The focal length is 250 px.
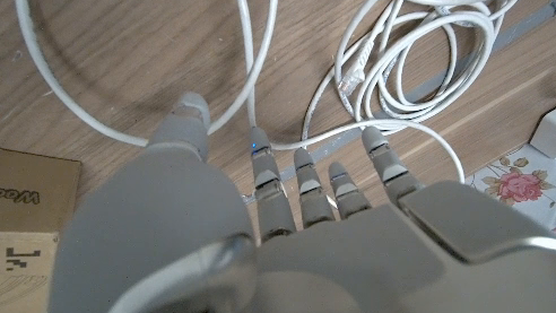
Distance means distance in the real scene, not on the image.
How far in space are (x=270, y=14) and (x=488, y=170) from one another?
1.631 feet

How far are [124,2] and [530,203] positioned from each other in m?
0.574

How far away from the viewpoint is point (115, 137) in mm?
192

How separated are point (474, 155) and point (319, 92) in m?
0.349

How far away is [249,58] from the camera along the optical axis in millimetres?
184

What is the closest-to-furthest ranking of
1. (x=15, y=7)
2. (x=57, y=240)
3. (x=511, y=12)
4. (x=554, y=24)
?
(x=15, y=7), (x=57, y=240), (x=511, y=12), (x=554, y=24)

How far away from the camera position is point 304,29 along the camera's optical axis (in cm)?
19.7

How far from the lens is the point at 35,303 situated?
20.1 cm

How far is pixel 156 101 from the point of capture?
0.645ft

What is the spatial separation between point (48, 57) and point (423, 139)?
0.387 metres

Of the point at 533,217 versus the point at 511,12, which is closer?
the point at 511,12

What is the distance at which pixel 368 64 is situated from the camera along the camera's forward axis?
22.9 centimetres

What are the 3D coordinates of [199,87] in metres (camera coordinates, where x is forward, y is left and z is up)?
(0.200, 0.062, 0.050)

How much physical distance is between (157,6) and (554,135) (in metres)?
0.576

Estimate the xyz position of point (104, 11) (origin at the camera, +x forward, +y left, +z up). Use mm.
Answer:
(154, 104, 80)

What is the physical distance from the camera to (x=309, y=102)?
24.2 centimetres

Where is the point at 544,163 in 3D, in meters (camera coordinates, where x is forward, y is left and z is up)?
(0.419, -0.455, -0.011)

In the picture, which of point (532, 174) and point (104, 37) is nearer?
point (104, 37)

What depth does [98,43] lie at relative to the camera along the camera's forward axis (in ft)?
0.535

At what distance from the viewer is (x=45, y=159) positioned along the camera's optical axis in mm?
194

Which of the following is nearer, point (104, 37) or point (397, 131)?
point (104, 37)

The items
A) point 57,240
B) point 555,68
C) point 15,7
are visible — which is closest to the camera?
point 15,7
